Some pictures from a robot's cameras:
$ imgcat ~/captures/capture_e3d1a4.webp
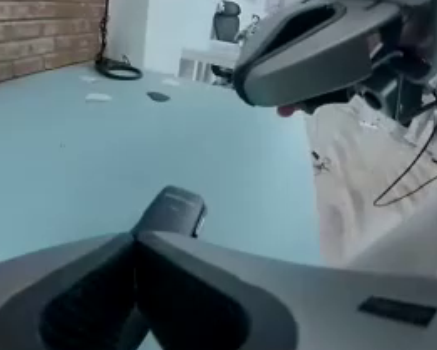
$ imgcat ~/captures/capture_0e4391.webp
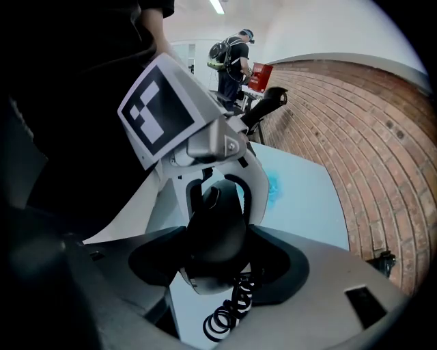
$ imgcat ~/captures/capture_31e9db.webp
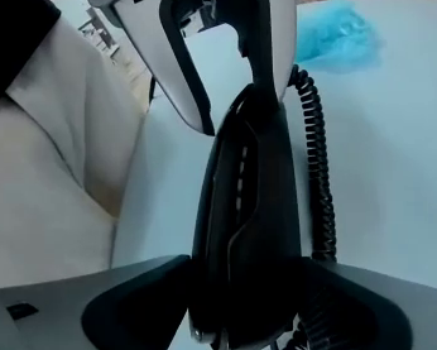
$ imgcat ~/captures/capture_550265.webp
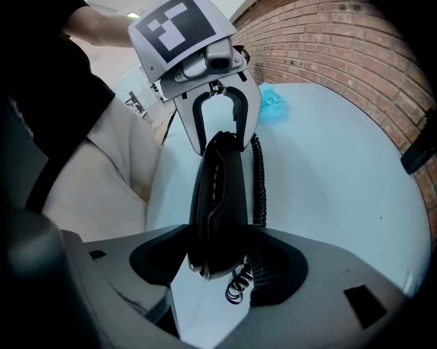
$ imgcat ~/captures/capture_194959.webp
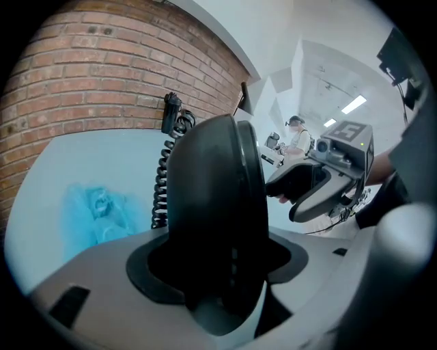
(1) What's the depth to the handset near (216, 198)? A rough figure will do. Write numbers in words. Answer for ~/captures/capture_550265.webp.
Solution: Nine centimetres
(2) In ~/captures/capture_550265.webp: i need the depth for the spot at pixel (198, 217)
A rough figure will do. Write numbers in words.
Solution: Eight centimetres
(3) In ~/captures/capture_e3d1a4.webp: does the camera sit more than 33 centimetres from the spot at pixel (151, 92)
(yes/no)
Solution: Yes
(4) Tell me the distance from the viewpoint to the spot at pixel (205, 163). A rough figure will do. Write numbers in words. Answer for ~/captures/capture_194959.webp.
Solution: Seven centimetres
